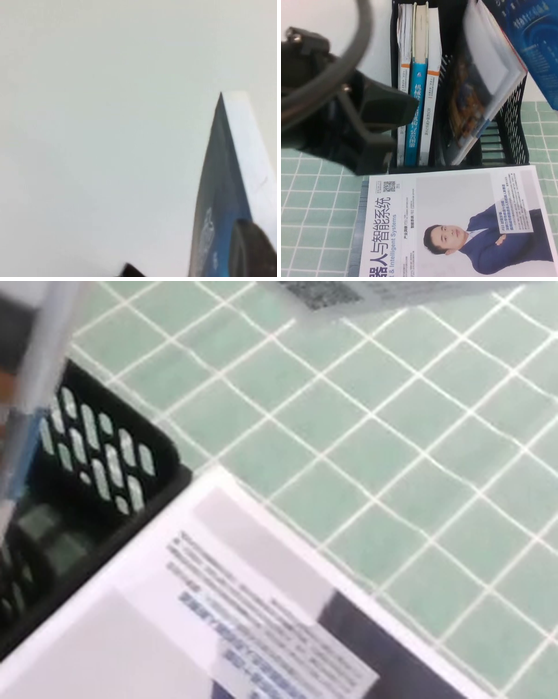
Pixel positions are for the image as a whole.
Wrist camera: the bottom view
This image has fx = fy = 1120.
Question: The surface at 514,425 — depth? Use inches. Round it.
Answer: 26 in

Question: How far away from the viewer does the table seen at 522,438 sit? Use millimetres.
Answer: 654 mm

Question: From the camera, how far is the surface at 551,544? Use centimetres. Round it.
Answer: 61 cm

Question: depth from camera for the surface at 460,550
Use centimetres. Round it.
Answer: 60 cm

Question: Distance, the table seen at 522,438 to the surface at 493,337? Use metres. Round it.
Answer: 0.08 m

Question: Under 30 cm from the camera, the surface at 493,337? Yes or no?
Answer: No

